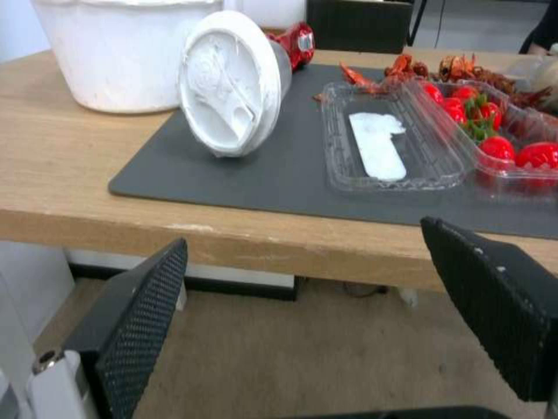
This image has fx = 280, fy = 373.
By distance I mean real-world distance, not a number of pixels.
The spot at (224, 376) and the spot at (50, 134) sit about 762 mm from each other.
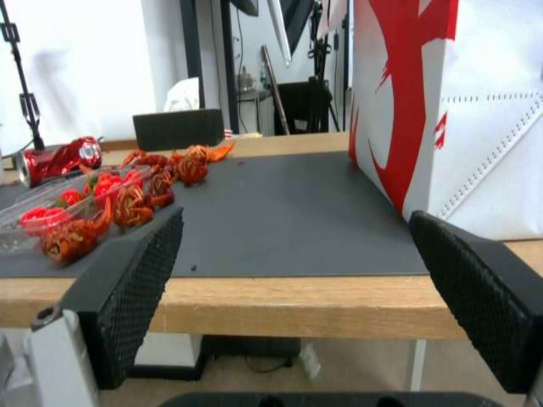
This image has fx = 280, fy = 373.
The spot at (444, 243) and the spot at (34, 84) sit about 1167 mm from each other.
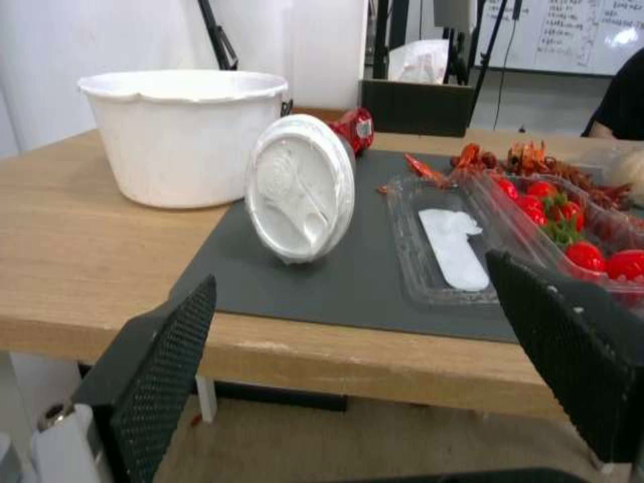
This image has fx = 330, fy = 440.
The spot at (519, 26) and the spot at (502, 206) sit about 2471 mm from each other.
